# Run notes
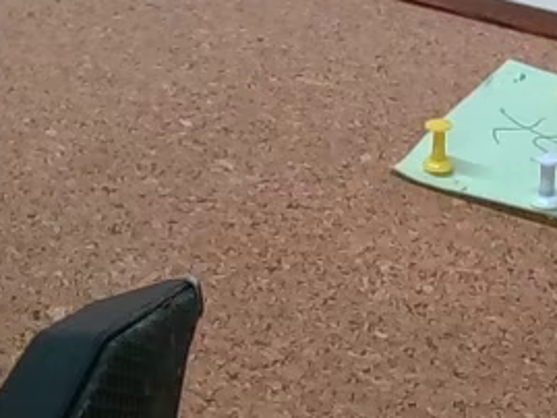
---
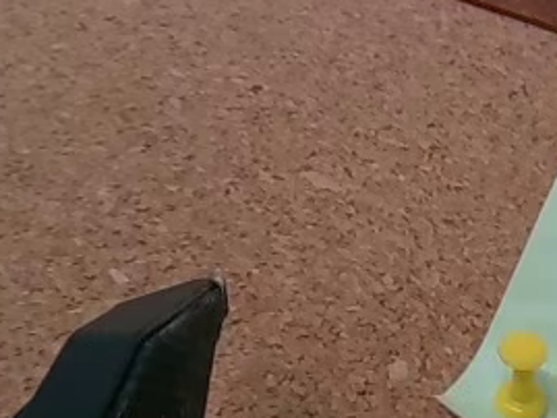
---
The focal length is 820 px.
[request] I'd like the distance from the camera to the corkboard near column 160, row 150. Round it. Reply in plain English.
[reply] It's roughly 17 centimeters from the lens.
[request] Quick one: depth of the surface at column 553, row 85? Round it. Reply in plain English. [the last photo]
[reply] 17 centimeters from the camera.
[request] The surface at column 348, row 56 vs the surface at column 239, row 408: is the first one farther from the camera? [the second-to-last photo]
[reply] yep
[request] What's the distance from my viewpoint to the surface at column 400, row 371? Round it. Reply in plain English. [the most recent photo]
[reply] About 12 centimeters.
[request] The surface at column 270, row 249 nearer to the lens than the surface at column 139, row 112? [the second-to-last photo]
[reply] yep
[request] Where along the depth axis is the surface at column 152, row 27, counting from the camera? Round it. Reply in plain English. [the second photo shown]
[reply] Its depth is about 20 centimeters.
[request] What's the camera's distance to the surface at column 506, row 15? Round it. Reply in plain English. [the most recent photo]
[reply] 19 centimeters, roughly.
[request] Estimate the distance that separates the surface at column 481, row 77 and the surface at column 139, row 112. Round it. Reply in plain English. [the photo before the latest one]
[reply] That's roughly 10 centimeters.
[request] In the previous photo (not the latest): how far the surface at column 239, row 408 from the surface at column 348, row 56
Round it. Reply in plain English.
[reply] It's about 14 centimeters.
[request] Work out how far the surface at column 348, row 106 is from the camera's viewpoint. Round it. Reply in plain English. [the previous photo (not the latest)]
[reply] It's 23 centimeters away.
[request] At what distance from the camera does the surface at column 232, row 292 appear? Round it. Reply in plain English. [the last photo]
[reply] About 14 centimeters.
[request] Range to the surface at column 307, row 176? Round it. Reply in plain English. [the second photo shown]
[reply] Roughly 16 centimeters from the viewpoint.
